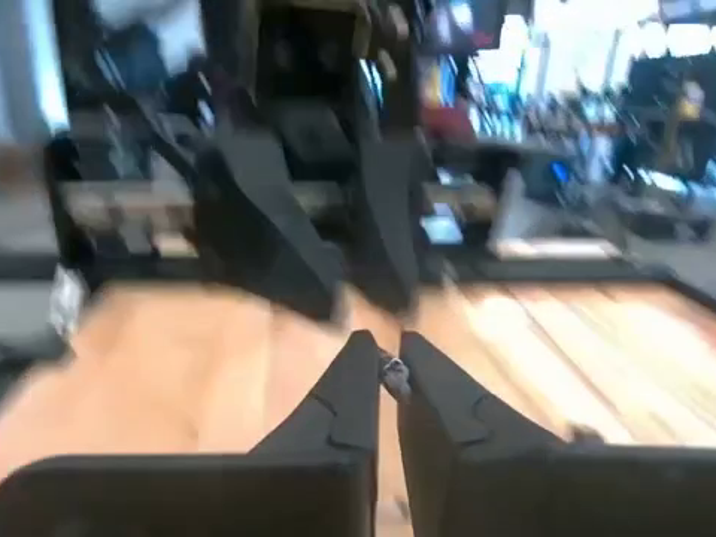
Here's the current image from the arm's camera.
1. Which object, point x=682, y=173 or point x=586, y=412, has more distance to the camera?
Point x=682, y=173
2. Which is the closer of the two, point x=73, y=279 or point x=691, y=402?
Point x=691, y=402
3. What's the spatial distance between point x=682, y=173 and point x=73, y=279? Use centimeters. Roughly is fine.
477 cm
